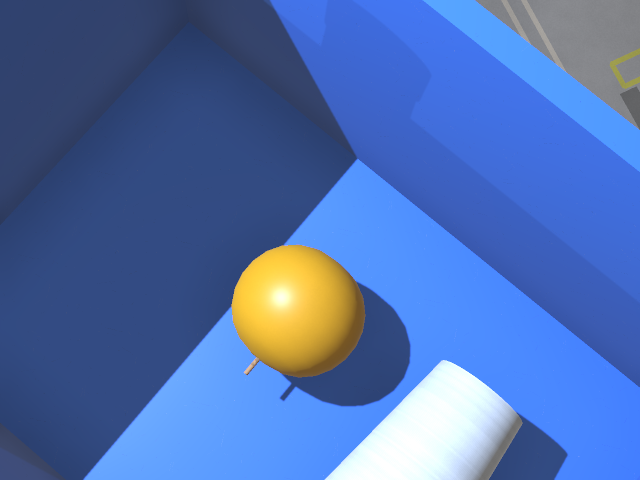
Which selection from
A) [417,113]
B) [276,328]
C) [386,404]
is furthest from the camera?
[386,404]

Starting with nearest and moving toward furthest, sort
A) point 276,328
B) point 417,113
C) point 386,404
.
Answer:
point 417,113 < point 276,328 < point 386,404

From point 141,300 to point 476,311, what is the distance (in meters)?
0.185

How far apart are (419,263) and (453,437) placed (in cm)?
11.6

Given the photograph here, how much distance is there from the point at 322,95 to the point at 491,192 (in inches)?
4.31

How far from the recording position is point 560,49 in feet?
1.972

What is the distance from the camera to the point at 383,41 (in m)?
0.419

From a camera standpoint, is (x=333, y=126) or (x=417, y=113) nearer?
(x=417, y=113)

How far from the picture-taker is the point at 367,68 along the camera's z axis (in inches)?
17.92

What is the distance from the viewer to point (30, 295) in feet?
1.810

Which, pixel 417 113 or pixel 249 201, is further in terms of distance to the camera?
pixel 249 201

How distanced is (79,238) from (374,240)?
0.534 ft

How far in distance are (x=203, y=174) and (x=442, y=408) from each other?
18.8 cm

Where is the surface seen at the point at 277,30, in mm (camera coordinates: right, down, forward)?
(-21, -102, 496)

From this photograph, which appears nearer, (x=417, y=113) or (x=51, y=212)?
(x=417, y=113)

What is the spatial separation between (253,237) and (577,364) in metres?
0.193

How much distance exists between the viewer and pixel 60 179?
565 mm

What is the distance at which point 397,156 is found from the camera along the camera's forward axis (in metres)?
0.526

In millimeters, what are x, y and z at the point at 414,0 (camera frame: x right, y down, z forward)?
(34, -87, 369)

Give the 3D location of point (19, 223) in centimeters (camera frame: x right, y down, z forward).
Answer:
(-16.5, -0.9, 55.9)

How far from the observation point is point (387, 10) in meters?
0.392

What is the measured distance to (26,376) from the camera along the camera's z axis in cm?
54.3

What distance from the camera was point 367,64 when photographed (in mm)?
451
